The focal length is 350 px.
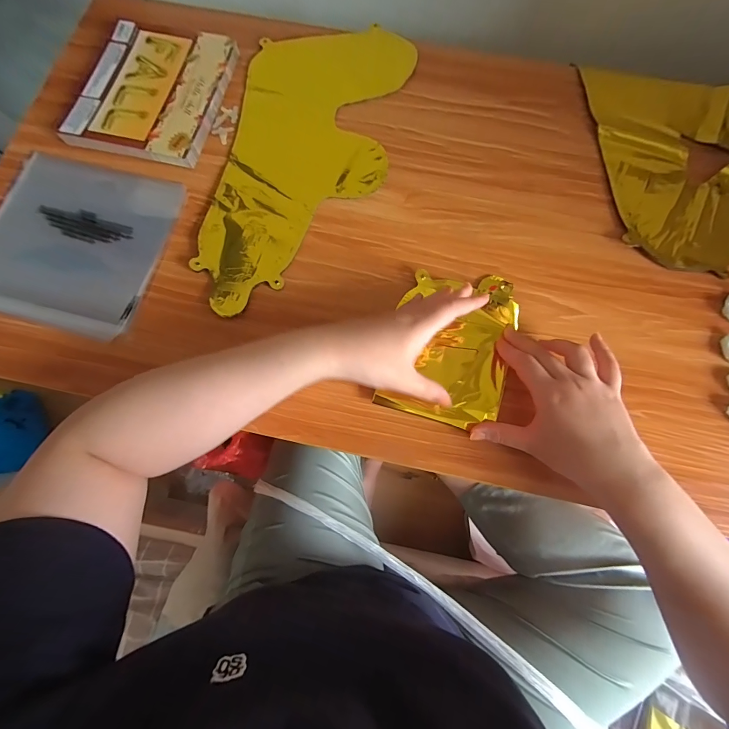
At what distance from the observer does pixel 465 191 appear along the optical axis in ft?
1.365

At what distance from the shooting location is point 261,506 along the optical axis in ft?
1.775

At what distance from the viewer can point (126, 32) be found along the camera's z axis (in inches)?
17.45

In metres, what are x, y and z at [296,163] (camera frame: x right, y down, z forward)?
(-0.083, -0.245, 0.419)

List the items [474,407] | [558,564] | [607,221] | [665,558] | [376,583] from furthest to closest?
[558,564] > [376,583] > [607,221] > [474,407] > [665,558]

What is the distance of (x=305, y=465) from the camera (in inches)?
21.43

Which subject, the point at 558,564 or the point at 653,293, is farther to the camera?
the point at 558,564

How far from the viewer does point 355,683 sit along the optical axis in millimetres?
221

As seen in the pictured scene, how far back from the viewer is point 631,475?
26.4 centimetres

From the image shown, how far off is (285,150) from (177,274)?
0.655ft

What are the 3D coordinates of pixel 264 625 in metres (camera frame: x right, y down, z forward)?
(-0.077, 0.202, 0.269)

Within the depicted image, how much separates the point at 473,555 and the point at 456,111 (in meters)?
0.939

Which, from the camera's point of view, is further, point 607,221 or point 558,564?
point 558,564

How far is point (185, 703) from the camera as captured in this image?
19.2 cm

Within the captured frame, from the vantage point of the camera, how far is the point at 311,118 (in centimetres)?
43.1

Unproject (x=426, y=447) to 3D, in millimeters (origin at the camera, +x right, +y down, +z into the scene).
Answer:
(62, 82, 345)

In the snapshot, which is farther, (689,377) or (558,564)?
(558,564)

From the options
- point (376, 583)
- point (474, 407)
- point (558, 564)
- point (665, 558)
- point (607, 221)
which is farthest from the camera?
point (558, 564)

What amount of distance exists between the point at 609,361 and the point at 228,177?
0.457 meters

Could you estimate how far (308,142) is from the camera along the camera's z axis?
426mm

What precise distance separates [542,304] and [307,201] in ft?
0.966

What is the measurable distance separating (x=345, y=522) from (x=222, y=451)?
22.9 centimetres

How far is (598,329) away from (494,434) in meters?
0.173
